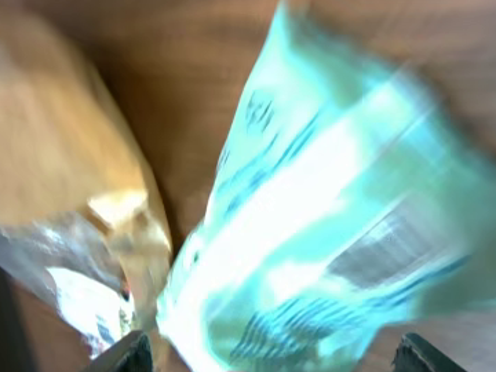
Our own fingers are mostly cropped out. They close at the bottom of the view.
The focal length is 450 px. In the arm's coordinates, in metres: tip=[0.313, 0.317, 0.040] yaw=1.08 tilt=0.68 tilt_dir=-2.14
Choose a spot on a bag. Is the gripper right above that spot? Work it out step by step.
Bag: at (371, 229)
Where the gripper would land: (313, 318)
Error right in the picture ~ 0.009 m
Error up in the picture ~ 0.025 m
Picture right, in the arm's axes = (cos(yaw), sin(yaw)) = (cos(1.08), sin(1.08)) = (0.471, 0.882)
Picture up, in the arm's axes = (-sin(yaw), cos(yaw)) = (-0.882, 0.471)
Move = error right * picture right + error up * picture up = 0.009 * (0.471, 0.882) + 0.025 * (-0.882, 0.471) = (-0.018, 0.020) m
Goal = tip + move = (0.313, 0.317) + (-0.018, 0.020) = (0.295, 0.337) m
Distance to move = sqrt((-0.018)**2 + 0.020**2) = 0.027 m
Lined up (within 0.02 m)? 0.027 >= 0.02, so no
